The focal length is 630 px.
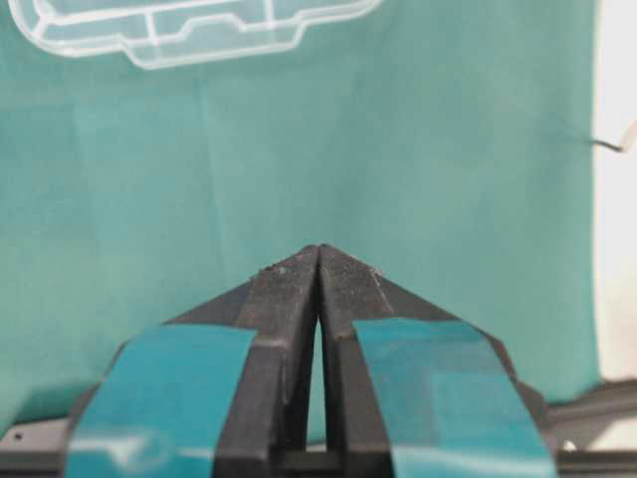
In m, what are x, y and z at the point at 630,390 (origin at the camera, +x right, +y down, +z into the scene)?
(0.227, 0.110, 0.443)

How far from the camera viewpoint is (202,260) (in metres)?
0.379

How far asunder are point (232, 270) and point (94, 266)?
8.1 cm

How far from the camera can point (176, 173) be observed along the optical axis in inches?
14.24

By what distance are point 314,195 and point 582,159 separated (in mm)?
167

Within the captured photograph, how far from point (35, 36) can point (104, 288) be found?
0.146 metres

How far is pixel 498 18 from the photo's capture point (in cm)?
35.5

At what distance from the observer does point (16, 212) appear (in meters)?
0.359

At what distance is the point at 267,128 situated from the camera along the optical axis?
0.360m

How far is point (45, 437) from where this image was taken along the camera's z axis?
402 mm

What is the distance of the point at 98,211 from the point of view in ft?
1.192

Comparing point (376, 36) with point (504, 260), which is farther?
point (504, 260)

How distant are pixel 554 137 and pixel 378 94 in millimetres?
112

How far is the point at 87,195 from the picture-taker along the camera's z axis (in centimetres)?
36.0

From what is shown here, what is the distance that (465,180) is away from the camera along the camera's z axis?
1.255 ft

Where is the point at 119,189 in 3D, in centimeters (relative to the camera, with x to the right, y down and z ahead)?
(-10.7, -2.6, 36.1)

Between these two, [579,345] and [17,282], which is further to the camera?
[579,345]

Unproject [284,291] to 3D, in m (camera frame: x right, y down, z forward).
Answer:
(-0.004, 0.010, 0.113)

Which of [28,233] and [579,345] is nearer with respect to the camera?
[28,233]

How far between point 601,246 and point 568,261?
2.3 cm

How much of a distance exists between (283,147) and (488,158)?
123mm
